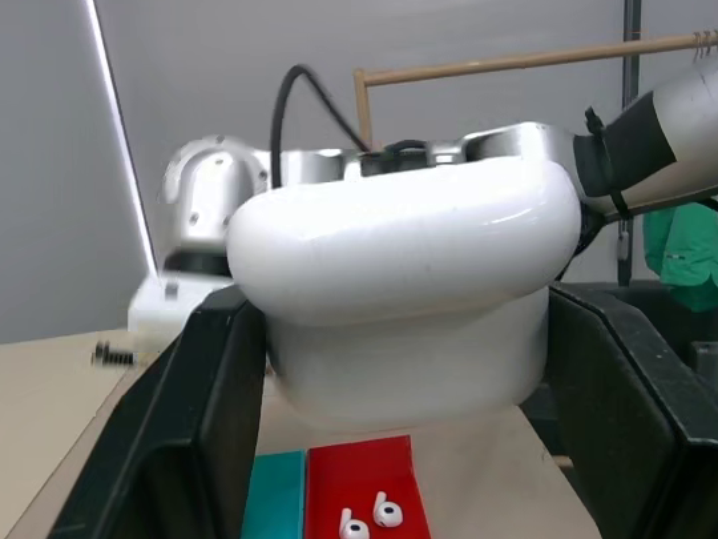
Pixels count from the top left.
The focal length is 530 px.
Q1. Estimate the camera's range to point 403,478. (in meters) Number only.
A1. 0.357

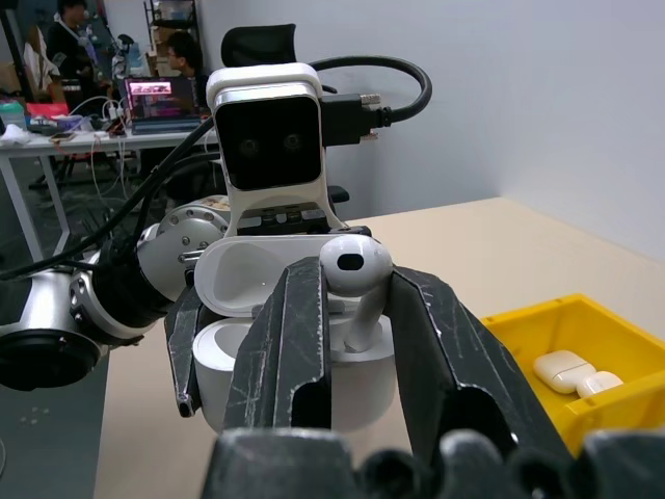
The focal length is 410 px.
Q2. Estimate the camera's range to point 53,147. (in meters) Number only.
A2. 1.394

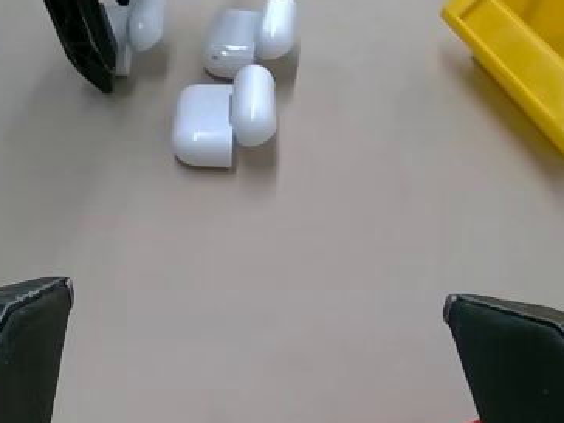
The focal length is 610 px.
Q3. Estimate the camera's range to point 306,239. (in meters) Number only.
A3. 0.283

